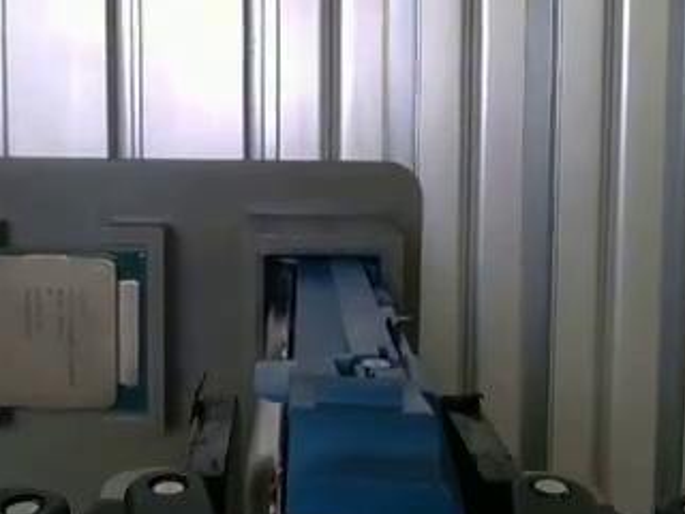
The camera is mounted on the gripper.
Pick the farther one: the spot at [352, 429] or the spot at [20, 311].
The spot at [20, 311].
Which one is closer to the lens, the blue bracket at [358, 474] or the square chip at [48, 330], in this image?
The blue bracket.
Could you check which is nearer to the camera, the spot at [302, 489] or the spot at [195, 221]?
The spot at [302, 489].
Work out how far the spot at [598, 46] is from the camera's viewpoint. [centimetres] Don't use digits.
Twenty-four centimetres.
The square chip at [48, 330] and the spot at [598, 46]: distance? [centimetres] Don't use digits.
Seventeen centimetres.
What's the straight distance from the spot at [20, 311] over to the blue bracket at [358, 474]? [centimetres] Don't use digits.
Fourteen centimetres.
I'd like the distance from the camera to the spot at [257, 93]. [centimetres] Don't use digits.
Twenty-four centimetres.
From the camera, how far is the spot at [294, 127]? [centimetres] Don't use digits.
Twenty-four centimetres.
